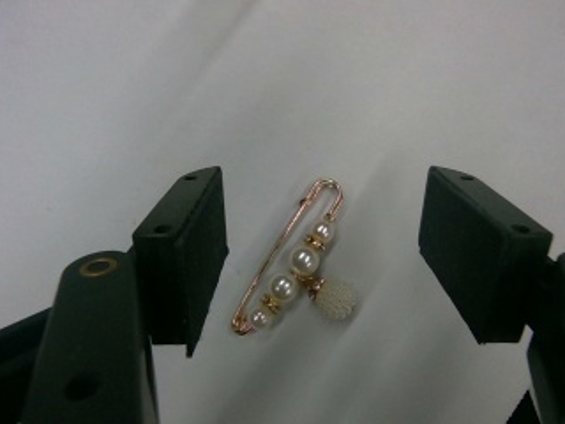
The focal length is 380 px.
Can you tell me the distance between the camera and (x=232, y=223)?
134 millimetres

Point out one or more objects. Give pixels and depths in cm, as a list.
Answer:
- gold safety-pin brooch [290,265]: 12.9 cm

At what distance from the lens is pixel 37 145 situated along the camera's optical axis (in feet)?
0.46

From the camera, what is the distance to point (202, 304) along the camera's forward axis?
8.6cm

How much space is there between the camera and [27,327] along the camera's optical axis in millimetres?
67

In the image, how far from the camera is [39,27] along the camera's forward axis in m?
0.14

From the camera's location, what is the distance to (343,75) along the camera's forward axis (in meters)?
0.14

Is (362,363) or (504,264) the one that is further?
(362,363)

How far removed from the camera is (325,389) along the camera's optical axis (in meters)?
0.13

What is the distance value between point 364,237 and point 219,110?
6.8 centimetres

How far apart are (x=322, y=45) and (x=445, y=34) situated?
0.150 ft

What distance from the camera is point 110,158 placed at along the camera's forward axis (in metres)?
0.14

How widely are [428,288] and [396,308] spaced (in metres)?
0.01

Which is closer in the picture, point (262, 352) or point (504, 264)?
point (504, 264)

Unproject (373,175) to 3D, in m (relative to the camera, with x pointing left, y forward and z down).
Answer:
(-0.032, 0.133, -0.013)

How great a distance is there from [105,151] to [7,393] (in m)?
0.09

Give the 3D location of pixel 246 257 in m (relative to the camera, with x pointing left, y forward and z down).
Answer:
(0.012, 0.132, 0.015)
